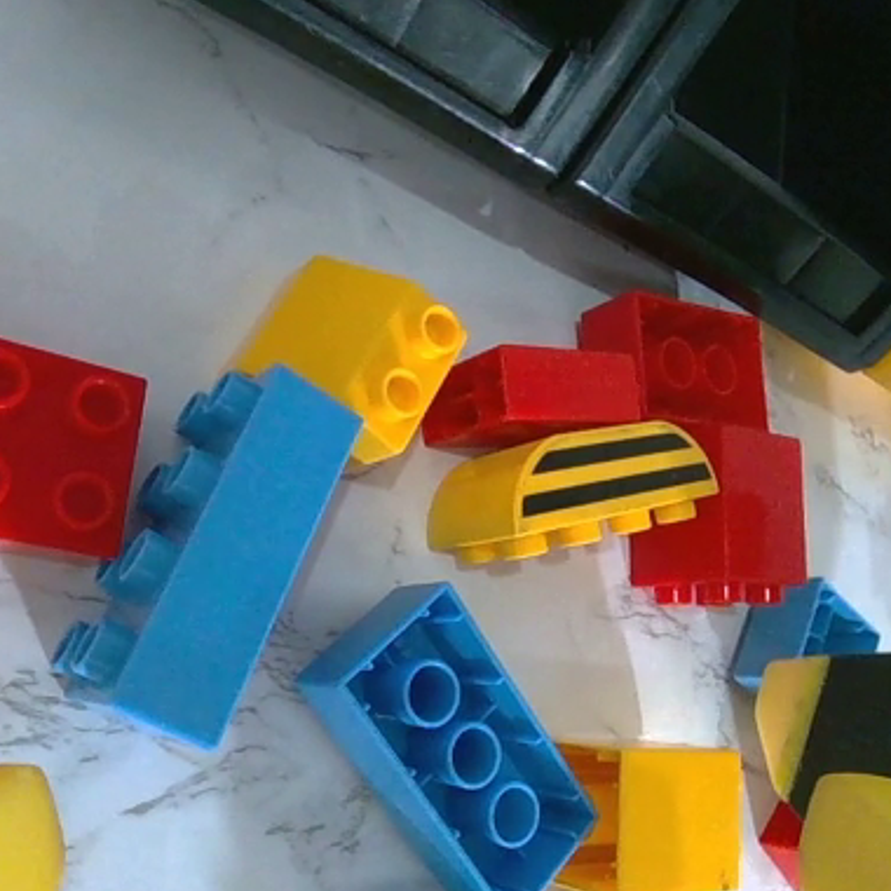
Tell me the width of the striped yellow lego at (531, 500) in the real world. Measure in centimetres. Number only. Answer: 2.5
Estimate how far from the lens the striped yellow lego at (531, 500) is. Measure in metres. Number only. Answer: 0.186
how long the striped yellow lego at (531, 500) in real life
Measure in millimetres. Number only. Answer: 67
